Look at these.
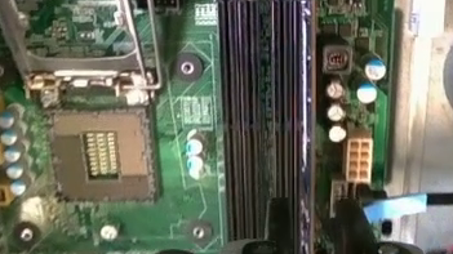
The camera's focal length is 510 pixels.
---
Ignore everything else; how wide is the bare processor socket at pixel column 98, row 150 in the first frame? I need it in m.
0.041
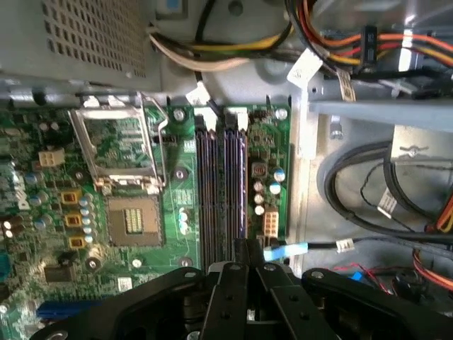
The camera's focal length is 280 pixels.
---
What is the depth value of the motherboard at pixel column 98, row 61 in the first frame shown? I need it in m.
0.191
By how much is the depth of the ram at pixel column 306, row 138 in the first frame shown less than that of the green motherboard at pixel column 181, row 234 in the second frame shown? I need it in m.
0.030
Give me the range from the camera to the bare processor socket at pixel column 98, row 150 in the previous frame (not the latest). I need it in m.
0.209
